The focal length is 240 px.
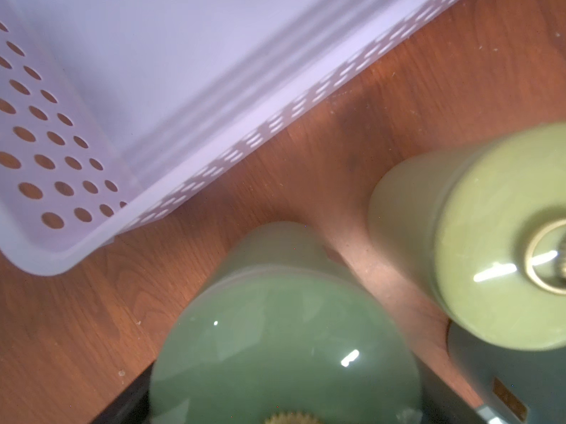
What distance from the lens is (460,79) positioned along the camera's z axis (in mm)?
156

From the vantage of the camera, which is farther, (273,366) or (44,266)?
(44,266)

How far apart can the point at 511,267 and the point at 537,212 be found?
0.059 feet

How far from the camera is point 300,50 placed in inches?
6.22

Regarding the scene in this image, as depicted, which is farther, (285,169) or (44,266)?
(285,169)

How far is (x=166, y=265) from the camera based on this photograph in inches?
7.07

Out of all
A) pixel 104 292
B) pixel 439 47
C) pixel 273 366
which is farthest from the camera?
pixel 104 292

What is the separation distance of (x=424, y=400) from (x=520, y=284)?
2.00 inches

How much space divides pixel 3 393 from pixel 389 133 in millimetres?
362

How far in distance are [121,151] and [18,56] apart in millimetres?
68

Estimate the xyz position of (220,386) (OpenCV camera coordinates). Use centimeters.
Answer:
(-1.6, 4.2, 6.1)

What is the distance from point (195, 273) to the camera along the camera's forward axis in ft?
0.589

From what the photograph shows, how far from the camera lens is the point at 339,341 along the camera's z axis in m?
0.063

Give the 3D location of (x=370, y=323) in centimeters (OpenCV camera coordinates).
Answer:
(2.4, 2.9, 6.6)

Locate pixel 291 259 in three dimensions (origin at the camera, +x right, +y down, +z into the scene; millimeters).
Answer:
(3, 15, 79)

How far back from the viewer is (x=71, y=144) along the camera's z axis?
0.471 ft

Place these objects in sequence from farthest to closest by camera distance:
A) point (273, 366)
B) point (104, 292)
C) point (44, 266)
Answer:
point (104, 292) > point (44, 266) > point (273, 366)

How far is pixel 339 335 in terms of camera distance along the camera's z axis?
0.207 feet

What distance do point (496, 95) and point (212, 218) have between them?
20.5 cm

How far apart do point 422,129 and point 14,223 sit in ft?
0.711

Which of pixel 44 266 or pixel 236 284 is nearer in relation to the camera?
pixel 236 284

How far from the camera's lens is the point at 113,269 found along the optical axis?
0.182m

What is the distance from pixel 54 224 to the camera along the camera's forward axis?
108 mm
